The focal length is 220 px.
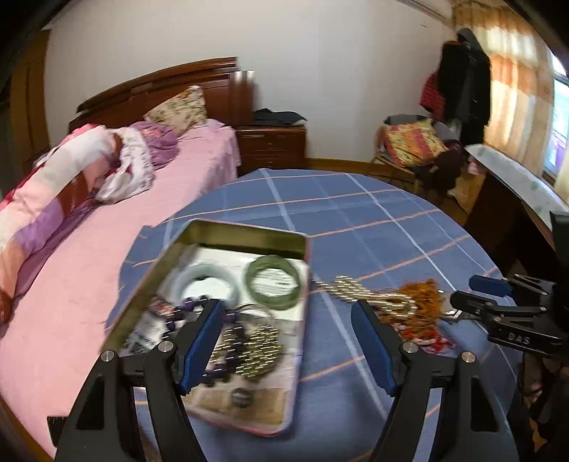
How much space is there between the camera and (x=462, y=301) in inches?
6.02

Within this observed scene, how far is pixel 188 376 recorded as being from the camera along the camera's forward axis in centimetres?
6.2

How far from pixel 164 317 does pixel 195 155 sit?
1051 millimetres

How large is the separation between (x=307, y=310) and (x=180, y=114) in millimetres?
1595

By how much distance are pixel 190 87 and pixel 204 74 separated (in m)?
0.202

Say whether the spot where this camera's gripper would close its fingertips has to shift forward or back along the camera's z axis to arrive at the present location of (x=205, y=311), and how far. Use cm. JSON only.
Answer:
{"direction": "back", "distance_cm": 3.3}

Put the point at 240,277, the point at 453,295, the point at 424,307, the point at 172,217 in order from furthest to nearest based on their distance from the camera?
the point at 172,217 → the point at 240,277 → the point at 424,307 → the point at 453,295

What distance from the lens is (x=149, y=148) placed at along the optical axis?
2.670 feet

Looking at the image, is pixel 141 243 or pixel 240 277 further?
pixel 141 243

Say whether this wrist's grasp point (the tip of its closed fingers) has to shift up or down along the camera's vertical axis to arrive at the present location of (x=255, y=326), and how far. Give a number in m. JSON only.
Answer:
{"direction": "down", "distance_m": 0.042}

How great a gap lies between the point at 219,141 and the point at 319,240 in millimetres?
1192

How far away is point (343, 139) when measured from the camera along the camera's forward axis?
1.910m

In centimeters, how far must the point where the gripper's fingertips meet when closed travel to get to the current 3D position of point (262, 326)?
8.1

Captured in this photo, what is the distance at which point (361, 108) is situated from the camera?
1704mm

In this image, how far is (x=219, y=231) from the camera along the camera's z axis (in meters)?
0.258

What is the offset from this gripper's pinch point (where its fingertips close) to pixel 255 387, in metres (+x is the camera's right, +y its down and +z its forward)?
(-0.025, 0.080, 0.019)

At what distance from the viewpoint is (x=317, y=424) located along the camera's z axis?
0.129m

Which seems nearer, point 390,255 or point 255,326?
point 255,326

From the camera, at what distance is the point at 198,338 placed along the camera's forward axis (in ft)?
0.260

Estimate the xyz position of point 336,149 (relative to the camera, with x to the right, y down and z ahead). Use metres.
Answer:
(0.491, -0.947, 1.978)

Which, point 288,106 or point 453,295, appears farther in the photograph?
point 288,106

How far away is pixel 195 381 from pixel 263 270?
0.187 metres

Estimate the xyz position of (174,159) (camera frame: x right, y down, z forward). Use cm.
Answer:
(-58.3, -44.6, 97.0)

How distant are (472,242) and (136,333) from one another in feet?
1.716

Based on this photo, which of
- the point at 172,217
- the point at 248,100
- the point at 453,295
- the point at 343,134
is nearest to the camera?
the point at 453,295

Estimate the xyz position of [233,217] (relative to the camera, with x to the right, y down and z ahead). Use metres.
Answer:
(-0.080, -0.043, 0.326)

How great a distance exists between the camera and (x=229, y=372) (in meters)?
0.151
